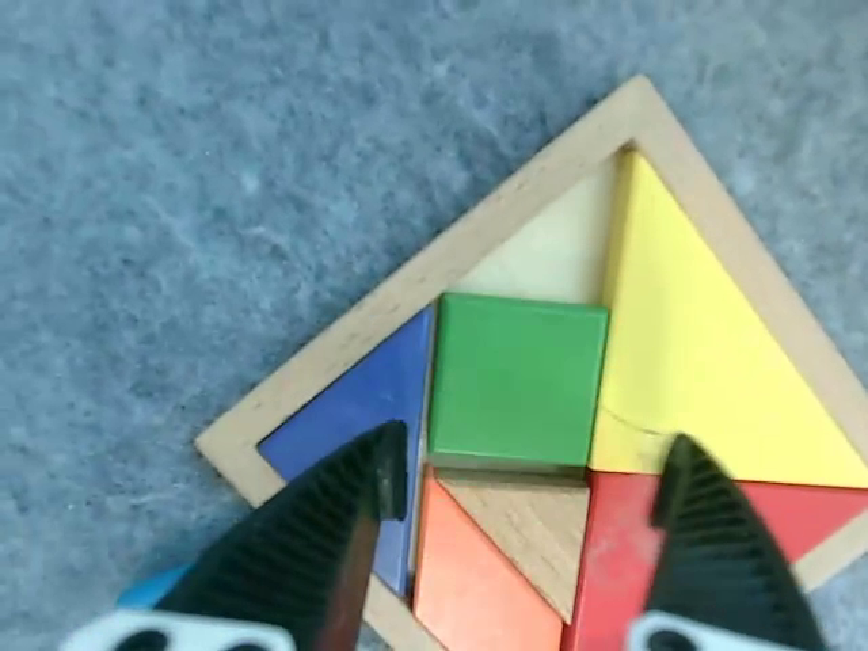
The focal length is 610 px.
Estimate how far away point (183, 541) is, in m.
0.14
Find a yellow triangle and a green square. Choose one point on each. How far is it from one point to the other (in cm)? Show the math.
Yellow triangle: at (695, 365), depth ≈ 13.3 cm
Green square: at (520, 362), depth ≈ 13.0 cm
Offset in the image plane ≈ 3.8 cm
Depth offset = 13.3 − 13.0 = 0.3 cm
Total distance = √(offset in the image plane² + depth offset²) = √(3.8² + 0.3²) = 3.8 cm
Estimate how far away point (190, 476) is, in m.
0.14
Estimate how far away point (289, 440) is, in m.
0.13
